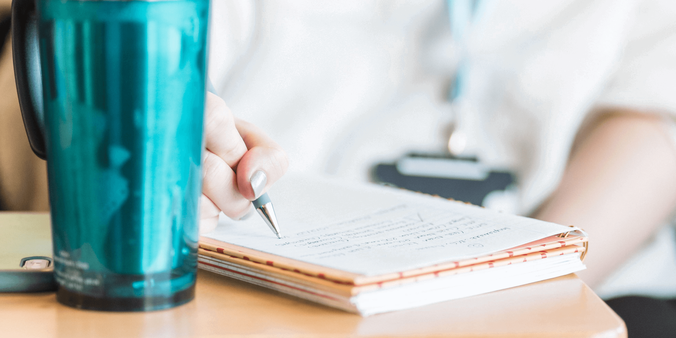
**Please check if the pen's width goes beyond 0.8 inches. Reply YES or NO.**
NO

**How long is it, the notebook in inches?**
8.3 inches

**Between the notebook at [387, 247] and the pen at [267, 212], how far is it in inches?**
3.0 inches

